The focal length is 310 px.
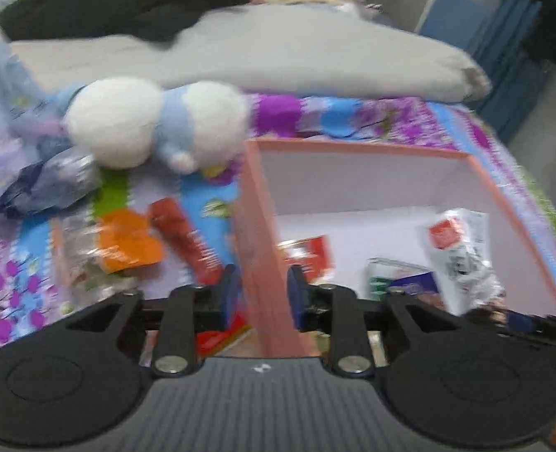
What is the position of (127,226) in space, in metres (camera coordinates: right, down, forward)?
(-0.151, 0.003, 0.287)

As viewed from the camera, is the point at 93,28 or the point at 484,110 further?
the point at 484,110

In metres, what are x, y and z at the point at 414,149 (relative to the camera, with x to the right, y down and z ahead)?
(0.167, -0.090, 0.345)

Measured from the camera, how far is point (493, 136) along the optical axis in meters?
0.765

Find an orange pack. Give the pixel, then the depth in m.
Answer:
(128, 242), 0.271 m

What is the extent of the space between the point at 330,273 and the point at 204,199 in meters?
0.173

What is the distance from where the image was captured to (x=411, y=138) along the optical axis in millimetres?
589

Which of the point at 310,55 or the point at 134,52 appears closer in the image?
the point at 134,52

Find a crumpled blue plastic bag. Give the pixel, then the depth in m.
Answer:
(3,139), 0.255 m

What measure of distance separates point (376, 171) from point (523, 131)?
7.750ft

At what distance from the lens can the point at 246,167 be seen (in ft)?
0.922

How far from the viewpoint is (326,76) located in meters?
0.523

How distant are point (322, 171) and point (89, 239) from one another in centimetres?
25.0

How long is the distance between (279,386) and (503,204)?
1.395 ft

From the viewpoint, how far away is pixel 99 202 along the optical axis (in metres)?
0.319

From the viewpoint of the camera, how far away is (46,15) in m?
0.376

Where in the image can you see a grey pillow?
(306,47)

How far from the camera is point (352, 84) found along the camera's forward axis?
550 millimetres

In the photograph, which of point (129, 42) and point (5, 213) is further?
point (129, 42)

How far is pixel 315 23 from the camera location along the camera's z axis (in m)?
0.683

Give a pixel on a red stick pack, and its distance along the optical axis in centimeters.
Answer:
[186, 238], 28.6 centimeters

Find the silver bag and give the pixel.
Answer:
(459,251)
